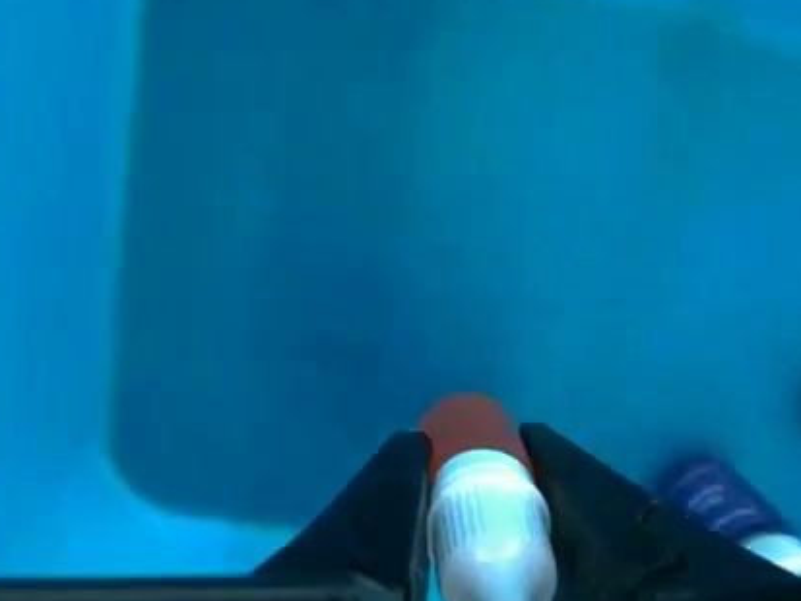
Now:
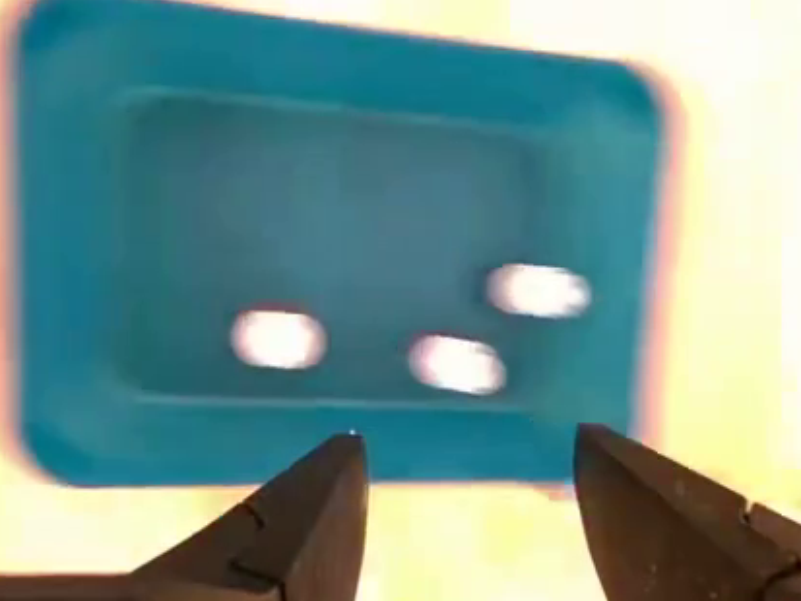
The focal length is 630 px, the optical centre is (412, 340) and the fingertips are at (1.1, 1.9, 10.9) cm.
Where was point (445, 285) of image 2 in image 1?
[758, 384]
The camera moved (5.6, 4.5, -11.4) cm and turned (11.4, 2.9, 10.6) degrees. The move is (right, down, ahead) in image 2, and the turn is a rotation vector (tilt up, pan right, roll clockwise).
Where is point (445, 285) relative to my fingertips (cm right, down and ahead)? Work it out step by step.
Match in image 1: (758, 384)
Lens distortion: small
With the camera's turn undone = (758, 384) rotated by (-11.4, -2.9, -10.6) degrees = (739, 447)
Disparity in x = 739 - 445 = 294 px
Pixels from centre = 739 - 412 = 327 px
Depth = (focal length * move right - pixels from centre * move ahead) / disparity = (630 * 5.6 - 327 * (-11.4)) / 294 = (3528 - (-3727.8)) / 294 = 7255.8 / 294 = 24.7 cm
Right of the camera = (x - centre x) * depth / focal length = (445 - 412) * 24.7 / 630 = 1.3 cm
Down from the camera = (y - centre y) * depth / focal length = (285 - 340) * 24.7 / 630 = -2.2 cm
Offset = (right, down, depth) - fingertips = (1.3, -2.2, 24.7) - (1.1, 1.9, 10.9) = (0.2, -4.1, 13.8) cm
If I closed now, would that point be between the fingertips? no
